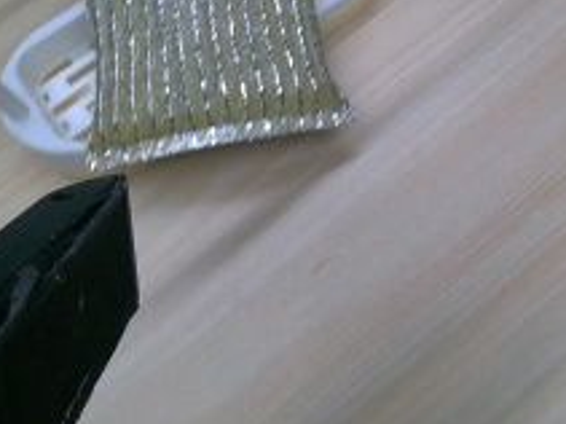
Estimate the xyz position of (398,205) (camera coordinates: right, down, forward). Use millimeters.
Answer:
(42, -3, 208)

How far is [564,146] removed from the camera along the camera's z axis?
203 mm

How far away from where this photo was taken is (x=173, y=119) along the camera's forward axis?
206 millimetres

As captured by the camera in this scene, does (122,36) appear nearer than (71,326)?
No

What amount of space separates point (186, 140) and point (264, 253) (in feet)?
0.158

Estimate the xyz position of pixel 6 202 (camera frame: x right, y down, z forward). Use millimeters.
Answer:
(-108, -4, 241)

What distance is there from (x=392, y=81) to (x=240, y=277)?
0.097 m

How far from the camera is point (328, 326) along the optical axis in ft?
0.652

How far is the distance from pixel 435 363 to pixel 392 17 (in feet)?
0.460

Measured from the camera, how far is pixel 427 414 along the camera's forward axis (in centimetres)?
18.3

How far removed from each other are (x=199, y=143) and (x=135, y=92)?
0.033 m

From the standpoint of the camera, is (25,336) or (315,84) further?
(315,84)

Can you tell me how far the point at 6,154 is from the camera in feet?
0.819

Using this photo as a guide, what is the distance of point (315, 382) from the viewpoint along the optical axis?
19.3cm

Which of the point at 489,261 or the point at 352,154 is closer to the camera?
the point at 489,261

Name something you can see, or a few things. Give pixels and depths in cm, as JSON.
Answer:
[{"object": "white rack", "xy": [46, 103], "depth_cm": 24.0}]

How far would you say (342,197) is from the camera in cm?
21.4

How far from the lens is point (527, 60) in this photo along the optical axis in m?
0.218
